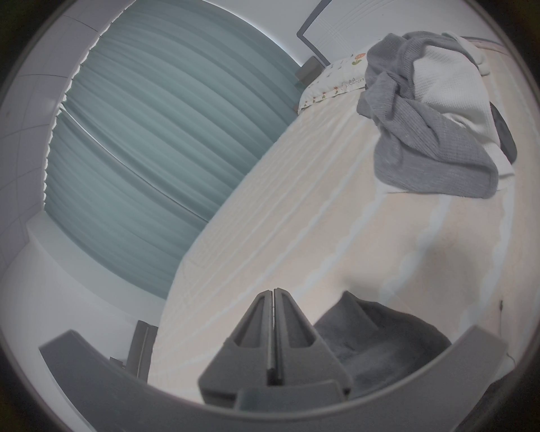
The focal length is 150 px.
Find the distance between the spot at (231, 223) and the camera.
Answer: about 587 mm
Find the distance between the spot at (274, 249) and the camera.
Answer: about 269 mm
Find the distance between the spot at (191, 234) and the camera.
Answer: about 1406 mm
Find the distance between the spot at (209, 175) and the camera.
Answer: about 1223 mm
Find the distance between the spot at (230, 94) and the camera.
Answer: about 975 mm
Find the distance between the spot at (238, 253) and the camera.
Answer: about 376 mm
